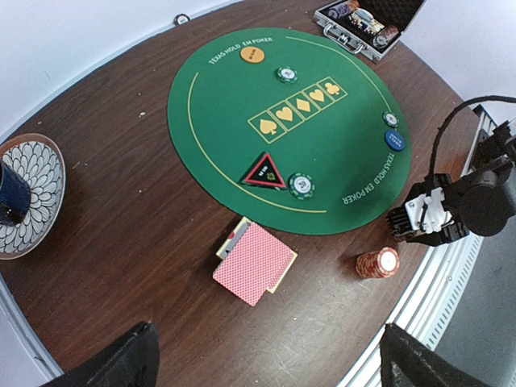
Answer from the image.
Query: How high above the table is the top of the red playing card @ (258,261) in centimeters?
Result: Roughly 3.6 centimetres
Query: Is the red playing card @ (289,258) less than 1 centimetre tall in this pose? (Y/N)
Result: N
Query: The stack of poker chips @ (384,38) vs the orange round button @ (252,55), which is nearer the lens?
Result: The orange round button
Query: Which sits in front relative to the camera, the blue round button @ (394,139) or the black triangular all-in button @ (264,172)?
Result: The black triangular all-in button
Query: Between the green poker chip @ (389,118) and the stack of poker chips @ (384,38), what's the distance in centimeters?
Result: Roughly 28.9 centimetres
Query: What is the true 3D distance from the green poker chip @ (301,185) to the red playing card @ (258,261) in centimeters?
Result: Roughly 14.3 centimetres
